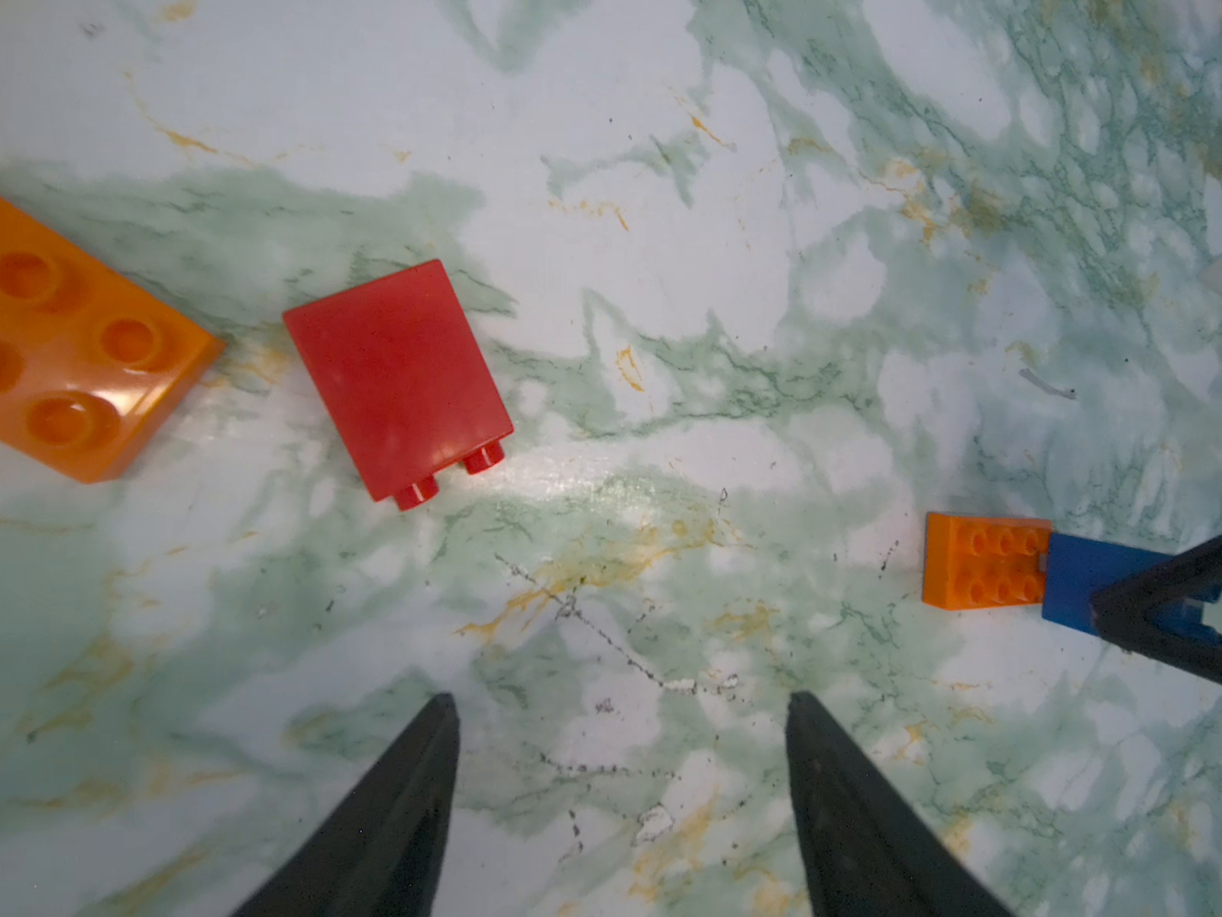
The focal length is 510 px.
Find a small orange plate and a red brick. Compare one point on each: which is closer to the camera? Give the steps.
Small orange plate: at (983, 559), depth ≈ 18.9 cm
Red brick: at (399, 380), depth ≈ 10.6 cm
Compare the depths: 10.6 < 18.9
Answer: red brick
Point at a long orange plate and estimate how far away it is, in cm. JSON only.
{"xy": [5, 319], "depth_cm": 8.5}
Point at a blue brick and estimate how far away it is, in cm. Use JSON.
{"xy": [1094, 582], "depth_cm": 18.6}
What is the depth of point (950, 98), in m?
0.199
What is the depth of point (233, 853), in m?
0.106
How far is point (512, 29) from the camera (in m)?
0.130
